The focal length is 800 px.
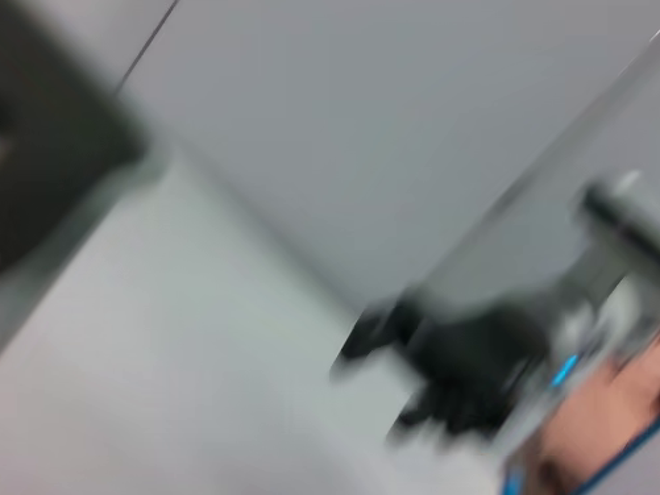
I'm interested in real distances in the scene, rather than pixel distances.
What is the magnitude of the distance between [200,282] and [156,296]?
95mm

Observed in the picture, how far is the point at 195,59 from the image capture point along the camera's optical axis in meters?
0.866

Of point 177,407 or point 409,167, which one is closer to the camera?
point 177,407

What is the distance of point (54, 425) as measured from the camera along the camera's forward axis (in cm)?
51.5

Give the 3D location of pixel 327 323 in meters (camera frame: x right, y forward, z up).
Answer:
(-0.003, 0.907, -0.086)

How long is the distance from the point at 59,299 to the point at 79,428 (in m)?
0.138

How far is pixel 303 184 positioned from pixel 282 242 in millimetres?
70

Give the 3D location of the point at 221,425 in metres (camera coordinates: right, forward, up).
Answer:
(-0.088, 0.648, -0.146)

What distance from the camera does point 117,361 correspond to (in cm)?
61.8

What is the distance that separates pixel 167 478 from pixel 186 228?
401 mm

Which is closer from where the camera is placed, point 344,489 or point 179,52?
point 344,489

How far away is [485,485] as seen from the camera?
928mm

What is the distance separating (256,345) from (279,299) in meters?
0.114

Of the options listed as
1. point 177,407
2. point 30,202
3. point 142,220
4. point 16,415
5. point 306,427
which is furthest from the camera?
point 142,220

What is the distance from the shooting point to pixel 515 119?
828mm

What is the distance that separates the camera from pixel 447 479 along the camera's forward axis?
2.851ft

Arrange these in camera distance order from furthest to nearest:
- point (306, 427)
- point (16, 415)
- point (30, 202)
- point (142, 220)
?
1. point (142, 220)
2. point (306, 427)
3. point (16, 415)
4. point (30, 202)

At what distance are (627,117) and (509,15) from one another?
0.155 m

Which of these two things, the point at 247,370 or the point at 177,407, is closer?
the point at 177,407

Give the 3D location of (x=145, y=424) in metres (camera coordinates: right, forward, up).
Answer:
(-0.135, 0.582, -0.130)

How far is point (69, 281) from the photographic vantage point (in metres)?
0.662

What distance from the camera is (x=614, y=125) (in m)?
0.818

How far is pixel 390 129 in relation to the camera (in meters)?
0.849
